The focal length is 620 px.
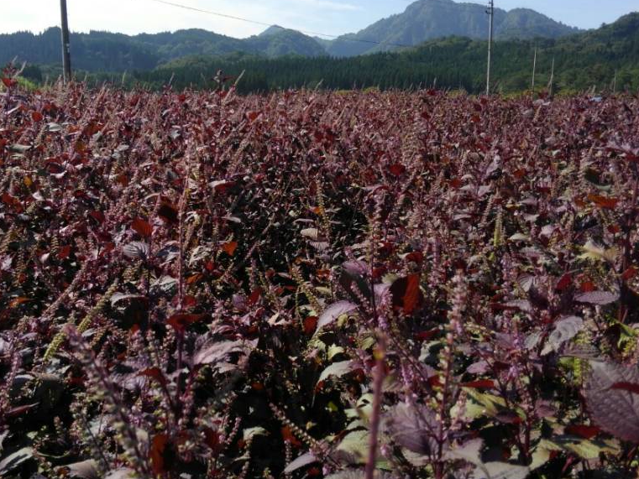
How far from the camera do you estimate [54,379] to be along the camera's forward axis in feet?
6.66

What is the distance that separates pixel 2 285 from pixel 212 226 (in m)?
1.35

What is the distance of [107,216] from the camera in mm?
2735

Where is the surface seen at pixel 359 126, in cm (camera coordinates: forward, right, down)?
(710, 45, -129)

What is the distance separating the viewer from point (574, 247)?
2642mm

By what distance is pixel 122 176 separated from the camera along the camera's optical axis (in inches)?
142

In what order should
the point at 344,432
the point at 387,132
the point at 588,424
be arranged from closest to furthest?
the point at 588,424, the point at 344,432, the point at 387,132

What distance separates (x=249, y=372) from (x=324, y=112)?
5944 mm

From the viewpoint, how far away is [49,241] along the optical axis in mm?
3186

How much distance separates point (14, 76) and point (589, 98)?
25.1ft

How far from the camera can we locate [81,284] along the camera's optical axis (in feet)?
8.04

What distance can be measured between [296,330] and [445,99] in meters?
9.17

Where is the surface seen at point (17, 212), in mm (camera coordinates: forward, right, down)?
(3188, -1616, -144)

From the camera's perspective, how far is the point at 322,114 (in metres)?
7.89

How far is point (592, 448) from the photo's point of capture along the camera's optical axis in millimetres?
1478

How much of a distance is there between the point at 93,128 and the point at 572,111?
6104 millimetres

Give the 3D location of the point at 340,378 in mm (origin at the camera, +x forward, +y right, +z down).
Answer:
(2533, 82, 569)

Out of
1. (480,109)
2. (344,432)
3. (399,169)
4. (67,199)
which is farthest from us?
(480,109)

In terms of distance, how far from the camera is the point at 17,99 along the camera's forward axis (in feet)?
20.9

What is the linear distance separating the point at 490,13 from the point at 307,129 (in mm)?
50290

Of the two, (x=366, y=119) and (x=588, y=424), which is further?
(x=366, y=119)

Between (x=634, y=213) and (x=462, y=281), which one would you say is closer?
(x=462, y=281)

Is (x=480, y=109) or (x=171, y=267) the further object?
(x=480, y=109)
